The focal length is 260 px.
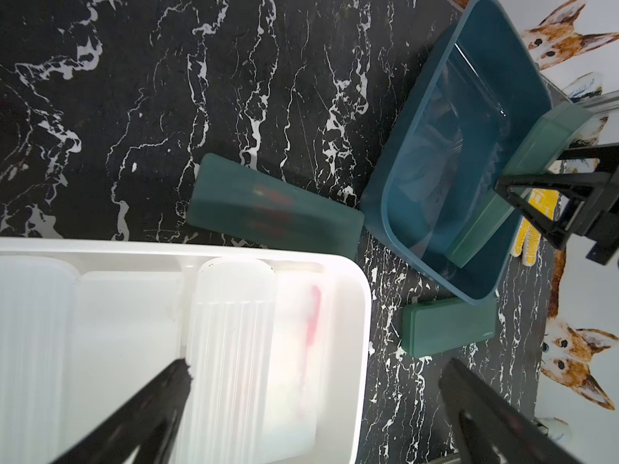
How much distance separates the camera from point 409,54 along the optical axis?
0.372 m

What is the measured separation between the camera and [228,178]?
0.257m

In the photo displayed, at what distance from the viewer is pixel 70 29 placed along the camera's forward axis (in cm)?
22.2

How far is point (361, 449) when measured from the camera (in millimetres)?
381

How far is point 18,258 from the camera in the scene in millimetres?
179

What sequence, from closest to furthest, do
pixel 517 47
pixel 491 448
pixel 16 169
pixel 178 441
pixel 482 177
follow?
pixel 491 448 → pixel 16 169 → pixel 178 441 → pixel 517 47 → pixel 482 177

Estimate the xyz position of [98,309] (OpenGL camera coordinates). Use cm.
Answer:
(-17.1, -5.9, -21.9)

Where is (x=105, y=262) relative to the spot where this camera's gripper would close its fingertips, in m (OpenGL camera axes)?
(-0.157, 0.027, -0.107)

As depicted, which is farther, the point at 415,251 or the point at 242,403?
the point at 415,251

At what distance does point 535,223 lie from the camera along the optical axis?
235mm

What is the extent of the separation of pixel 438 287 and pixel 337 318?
0.209m

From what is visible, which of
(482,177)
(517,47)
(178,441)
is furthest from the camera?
(482,177)

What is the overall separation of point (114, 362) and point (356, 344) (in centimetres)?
22.9

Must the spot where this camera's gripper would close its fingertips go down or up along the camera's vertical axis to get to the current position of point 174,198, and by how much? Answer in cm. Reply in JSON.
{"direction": "up", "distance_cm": 8.0}

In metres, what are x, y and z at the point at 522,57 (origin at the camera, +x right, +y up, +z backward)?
(0.310, 0.237, -0.360)

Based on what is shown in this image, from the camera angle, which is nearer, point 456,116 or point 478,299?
point 478,299

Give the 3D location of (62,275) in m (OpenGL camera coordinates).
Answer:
(-0.179, -0.029, -0.195)

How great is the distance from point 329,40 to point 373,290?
314mm

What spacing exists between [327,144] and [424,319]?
0.905 ft

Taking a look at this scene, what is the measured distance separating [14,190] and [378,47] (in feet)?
1.352

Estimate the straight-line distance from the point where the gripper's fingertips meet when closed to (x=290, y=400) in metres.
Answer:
0.255

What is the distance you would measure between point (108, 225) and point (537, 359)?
2.669 ft

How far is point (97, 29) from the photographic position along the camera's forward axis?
0.229 m

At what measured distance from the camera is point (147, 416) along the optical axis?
7.4cm

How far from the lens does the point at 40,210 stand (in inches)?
8.76

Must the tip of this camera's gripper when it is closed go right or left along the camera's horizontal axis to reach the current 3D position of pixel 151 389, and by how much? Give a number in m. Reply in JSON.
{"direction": "left", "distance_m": 0.050}

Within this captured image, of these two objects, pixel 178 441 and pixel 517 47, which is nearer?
pixel 178 441
